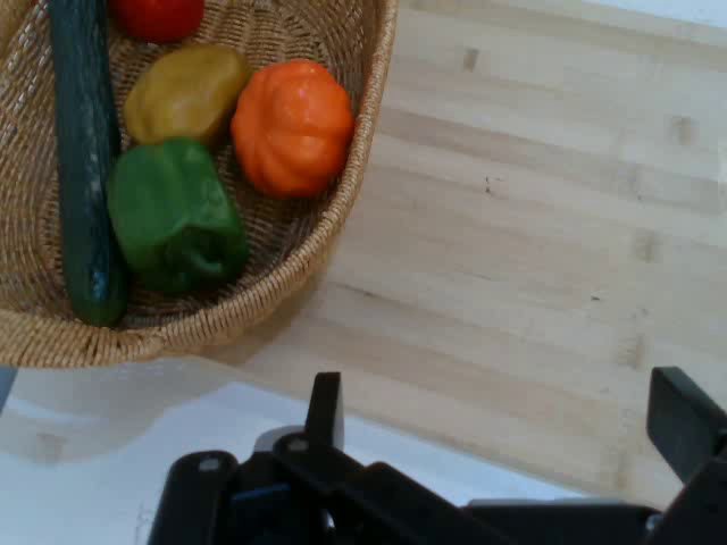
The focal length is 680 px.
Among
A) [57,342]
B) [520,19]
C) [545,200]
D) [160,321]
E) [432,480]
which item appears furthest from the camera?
[520,19]

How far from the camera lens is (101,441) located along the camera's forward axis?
0.403 m

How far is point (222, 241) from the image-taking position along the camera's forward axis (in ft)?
1.274

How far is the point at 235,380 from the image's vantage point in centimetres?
41.4

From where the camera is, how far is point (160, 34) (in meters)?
0.484

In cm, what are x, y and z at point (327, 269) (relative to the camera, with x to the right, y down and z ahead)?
(-2.3, -0.1, 43.9)

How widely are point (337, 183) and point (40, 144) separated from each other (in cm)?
21.2

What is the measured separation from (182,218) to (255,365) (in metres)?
0.101

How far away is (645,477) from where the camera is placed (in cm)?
37.8

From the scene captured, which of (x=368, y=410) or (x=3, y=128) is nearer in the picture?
(x=368, y=410)

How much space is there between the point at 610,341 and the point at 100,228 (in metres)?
0.308

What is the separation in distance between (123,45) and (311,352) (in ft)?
0.901

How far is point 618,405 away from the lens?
39.6 centimetres

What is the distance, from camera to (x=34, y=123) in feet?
1.558

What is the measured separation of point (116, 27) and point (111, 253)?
0.194 metres

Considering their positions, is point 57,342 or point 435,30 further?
point 435,30

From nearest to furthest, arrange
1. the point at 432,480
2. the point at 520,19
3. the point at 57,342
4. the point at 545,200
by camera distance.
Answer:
the point at 57,342 → the point at 432,480 → the point at 545,200 → the point at 520,19

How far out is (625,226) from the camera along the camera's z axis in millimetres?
443

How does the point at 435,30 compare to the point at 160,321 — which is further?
the point at 435,30

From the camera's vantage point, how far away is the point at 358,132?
384 millimetres

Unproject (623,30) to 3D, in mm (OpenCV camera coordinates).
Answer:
(191, -179, 511)

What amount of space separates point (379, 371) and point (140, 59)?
0.293 m

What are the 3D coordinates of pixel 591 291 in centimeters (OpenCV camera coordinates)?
(14.0, 1.2, 42.5)
